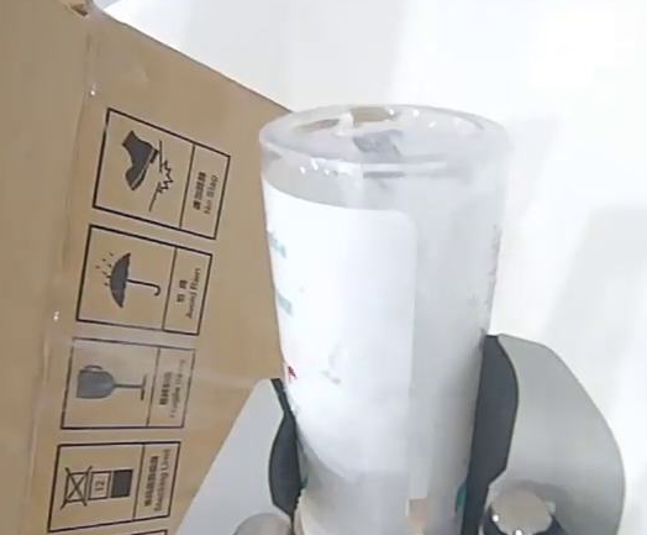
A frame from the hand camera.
How far is point (x=616, y=399) located from point (x=563, y=258)? Answer in meters. Just the number. 0.065
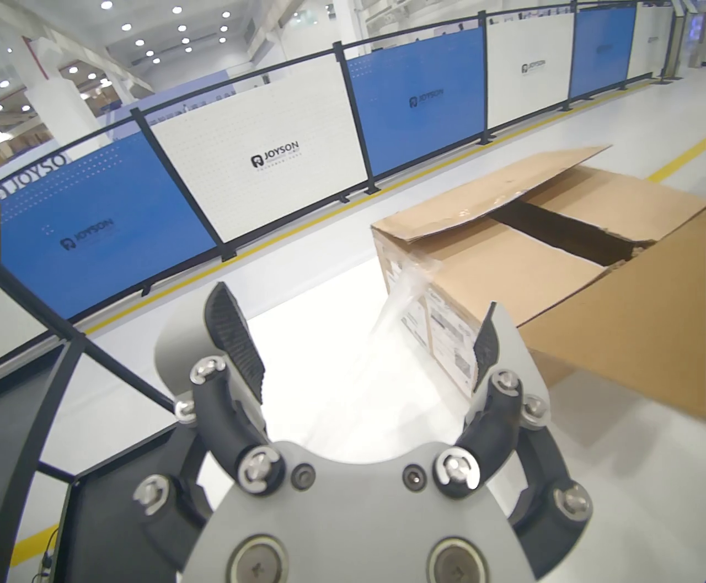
How far is the box seen at (x=497, y=260) located from point (x=296, y=118)? Answer in meters. Just the number. 2.321
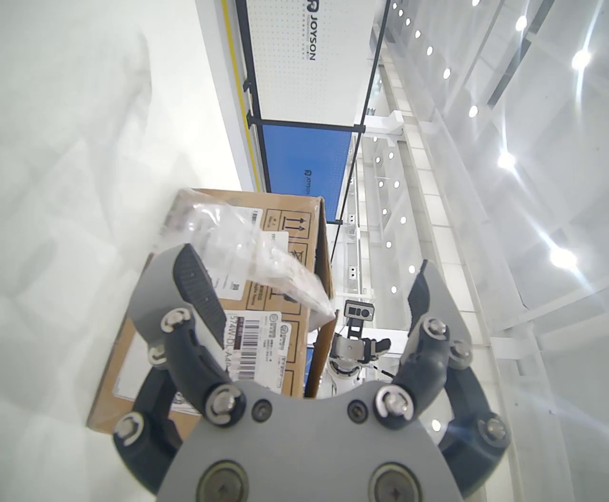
How far is point (x=341, y=44) located from point (x=96, y=78)? Answer in meters. Just the number. 2.204
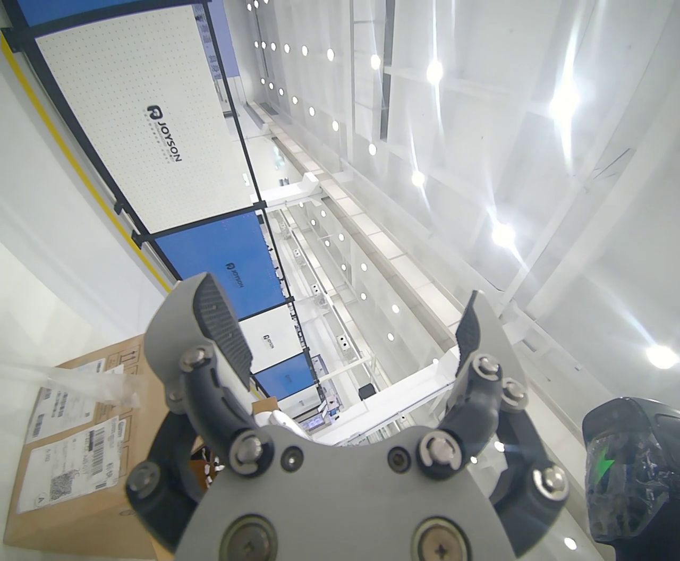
How far is point (x=482, y=100) located from point (x=269, y=263)? Answer in meters. Just the number. 6.272
